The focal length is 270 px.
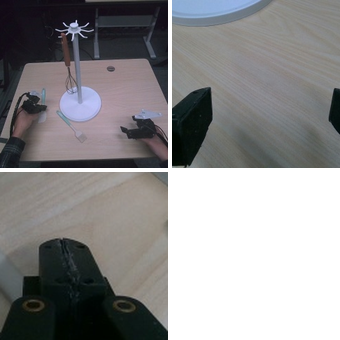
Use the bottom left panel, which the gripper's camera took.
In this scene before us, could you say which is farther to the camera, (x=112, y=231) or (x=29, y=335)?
(x=112, y=231)

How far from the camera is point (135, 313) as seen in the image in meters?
0.073

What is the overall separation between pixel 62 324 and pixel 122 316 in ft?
0.060

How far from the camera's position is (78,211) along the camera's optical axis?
0.126 metres

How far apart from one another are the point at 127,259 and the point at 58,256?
0.147 ft

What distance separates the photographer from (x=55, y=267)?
8.4 cm

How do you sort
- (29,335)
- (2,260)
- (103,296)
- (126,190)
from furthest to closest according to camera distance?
(126,190), (2,260), (103,296), (29,335)

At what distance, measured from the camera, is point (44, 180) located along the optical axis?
0.415ft

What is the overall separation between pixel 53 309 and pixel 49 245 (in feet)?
0.125

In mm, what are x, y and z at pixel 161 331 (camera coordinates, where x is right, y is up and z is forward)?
(17, -17, 67)

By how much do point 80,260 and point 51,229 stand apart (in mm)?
37

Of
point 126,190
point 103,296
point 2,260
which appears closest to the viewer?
point 103,296

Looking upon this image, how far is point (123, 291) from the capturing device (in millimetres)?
121

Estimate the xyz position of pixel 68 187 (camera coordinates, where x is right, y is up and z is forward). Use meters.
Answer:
(-0.008, 0.032, 0.128)

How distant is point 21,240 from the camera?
0.117m

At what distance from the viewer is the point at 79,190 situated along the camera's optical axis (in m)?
0.129

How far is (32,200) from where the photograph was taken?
0.402ft

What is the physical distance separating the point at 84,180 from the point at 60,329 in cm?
7.7

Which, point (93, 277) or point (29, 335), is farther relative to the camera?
point (93, 277)

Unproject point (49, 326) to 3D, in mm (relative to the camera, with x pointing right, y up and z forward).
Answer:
(-8, -17, 64)

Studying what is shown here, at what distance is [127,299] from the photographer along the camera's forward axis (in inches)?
3.12

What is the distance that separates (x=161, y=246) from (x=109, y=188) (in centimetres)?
3.6

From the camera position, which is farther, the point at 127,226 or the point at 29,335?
the point at 127,226
